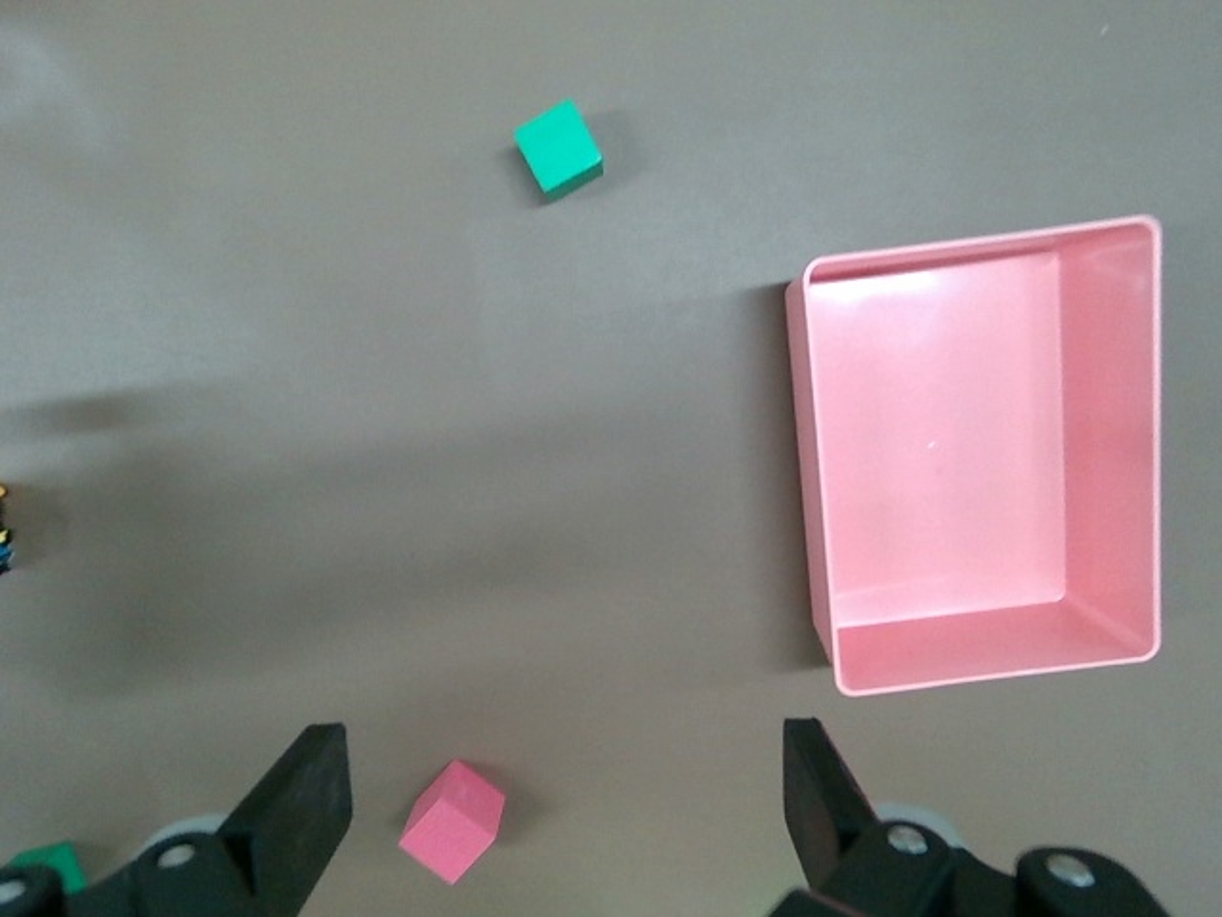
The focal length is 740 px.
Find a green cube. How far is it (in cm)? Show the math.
Position in the image: (562, 153)
Opposite edges: (529, 167), (589, 134)
Apparent span = sqrt((589 - 529)^2 + (167 - 134)^2) = 68 px
Actual span: about 4.9 cm
Depth = focal length * actual span / apparent span = 740 * 4.9 / 68 = 53.3 cm
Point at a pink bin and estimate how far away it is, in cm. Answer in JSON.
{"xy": [978, 373], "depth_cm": 60.9}
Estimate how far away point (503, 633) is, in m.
0.651
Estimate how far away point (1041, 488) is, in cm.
62.7
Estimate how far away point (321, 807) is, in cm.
13.5
